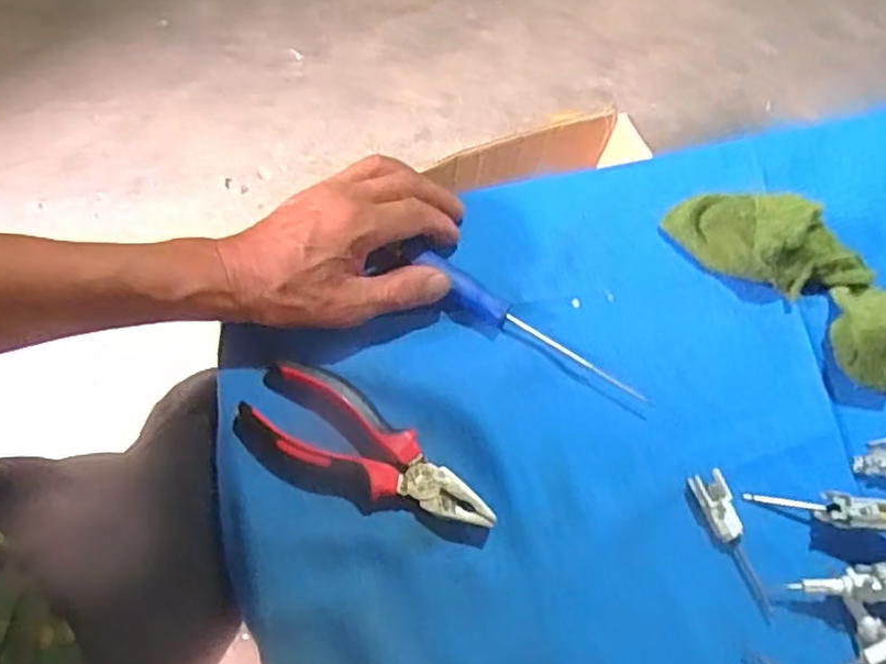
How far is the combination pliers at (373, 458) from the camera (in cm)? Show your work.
Edge pixels: (242, 402), (488, 528)
Real span parallel to the image plane ≈ 16.2 cm
Span in pixels = √((488 - 242)² + (528 - 402)²) = 276 px
Focal length ≈ 730 px
Depth = focal length · real span / span in pixels = 730 · 16.2 / 276 = 42.8 cm
